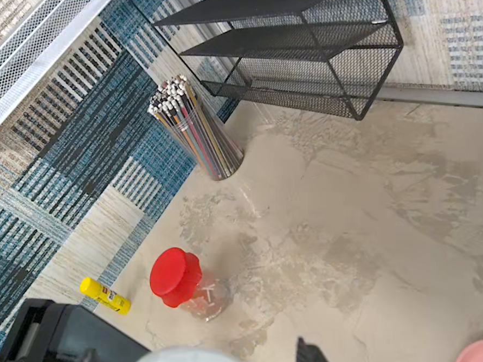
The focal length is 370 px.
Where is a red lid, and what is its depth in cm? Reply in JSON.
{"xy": [178, 266], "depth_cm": 48.8}
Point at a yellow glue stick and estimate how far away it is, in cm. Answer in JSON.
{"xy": [94, 289], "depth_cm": 61.1}
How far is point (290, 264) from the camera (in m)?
0.509
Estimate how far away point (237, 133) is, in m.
0.756
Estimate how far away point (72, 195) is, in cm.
71.7
